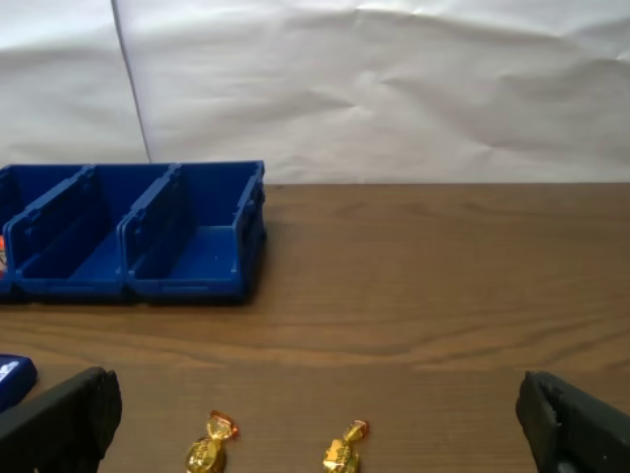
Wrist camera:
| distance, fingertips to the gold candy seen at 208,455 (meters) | 0.193 |
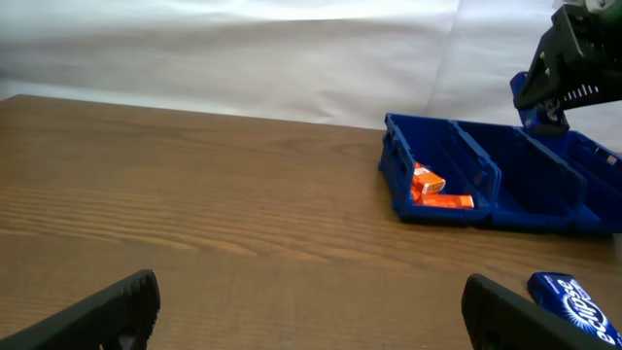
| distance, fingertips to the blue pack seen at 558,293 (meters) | 0.300 |
